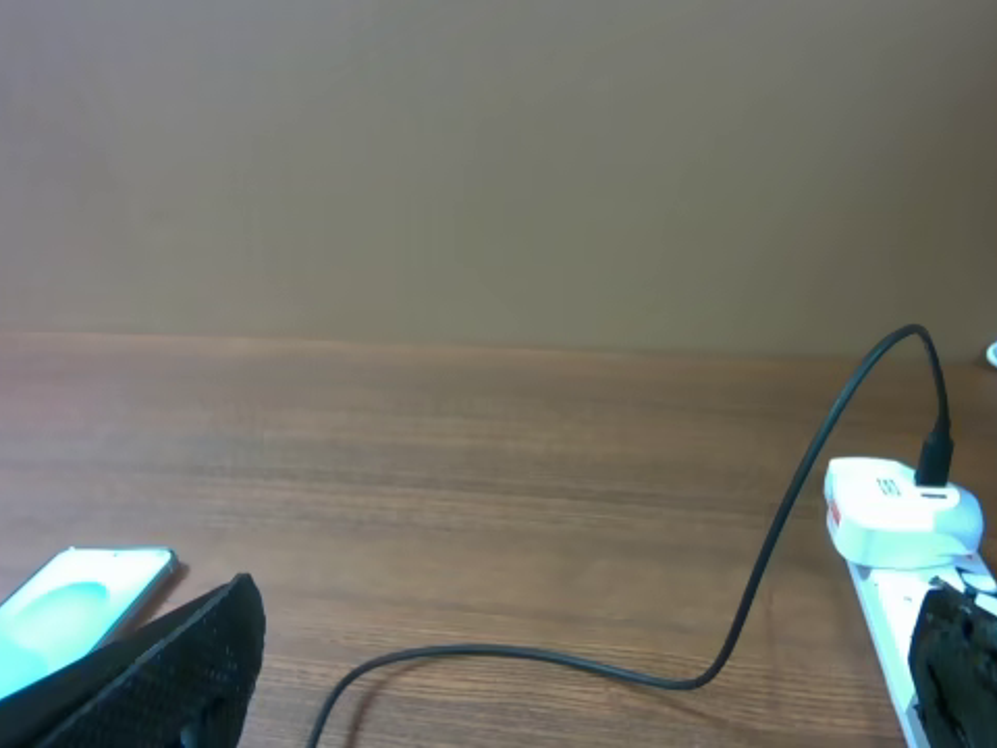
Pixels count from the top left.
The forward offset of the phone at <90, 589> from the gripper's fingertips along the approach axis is 19.4 centimetres.
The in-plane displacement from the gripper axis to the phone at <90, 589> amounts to 26.0 centimetres left and 17.5 centimetres down.
